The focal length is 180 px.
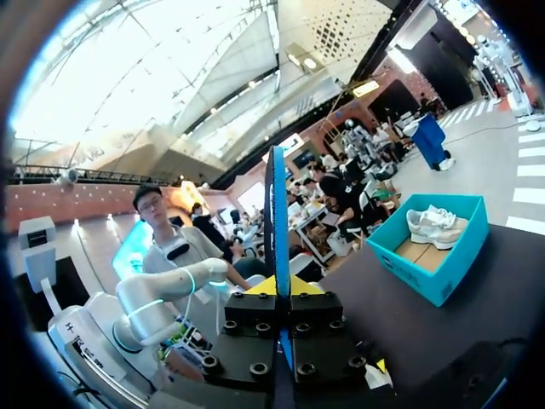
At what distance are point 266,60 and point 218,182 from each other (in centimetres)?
544.2

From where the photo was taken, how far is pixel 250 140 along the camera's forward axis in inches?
265.98

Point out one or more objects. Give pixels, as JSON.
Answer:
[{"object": "thin dark strip", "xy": [278, 213]}]

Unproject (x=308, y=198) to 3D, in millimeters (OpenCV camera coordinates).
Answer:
(484, -231, 3560)

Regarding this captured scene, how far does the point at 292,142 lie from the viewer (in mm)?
7183

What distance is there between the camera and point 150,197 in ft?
2.436

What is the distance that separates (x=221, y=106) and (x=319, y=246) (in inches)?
198.85

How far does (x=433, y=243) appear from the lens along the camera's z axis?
455mm

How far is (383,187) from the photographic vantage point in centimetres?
283.8

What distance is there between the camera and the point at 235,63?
3546 millimetres

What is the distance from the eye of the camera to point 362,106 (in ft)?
18.437

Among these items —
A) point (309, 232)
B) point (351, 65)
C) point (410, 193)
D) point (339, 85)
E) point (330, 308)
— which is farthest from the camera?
point (339, 85)

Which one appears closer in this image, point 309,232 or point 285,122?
point 309,232

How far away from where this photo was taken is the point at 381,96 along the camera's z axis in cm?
495.5

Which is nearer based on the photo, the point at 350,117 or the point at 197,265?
the point at 197,265

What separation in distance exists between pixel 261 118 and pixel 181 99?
324.5 centimetres

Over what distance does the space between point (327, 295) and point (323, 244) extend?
2.736 metres

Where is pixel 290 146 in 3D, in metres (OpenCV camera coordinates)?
(0.266, -2.620, 7.185)
